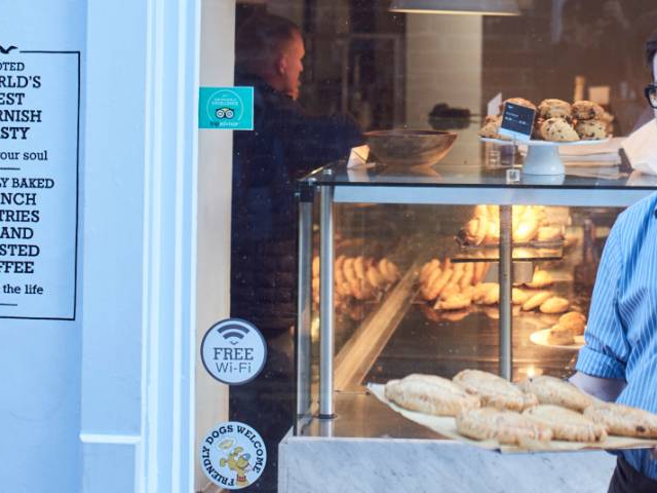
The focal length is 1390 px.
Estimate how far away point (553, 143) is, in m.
3.678
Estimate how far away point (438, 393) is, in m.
2.391
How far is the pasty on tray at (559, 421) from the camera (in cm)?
221.5
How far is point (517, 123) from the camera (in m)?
3.738
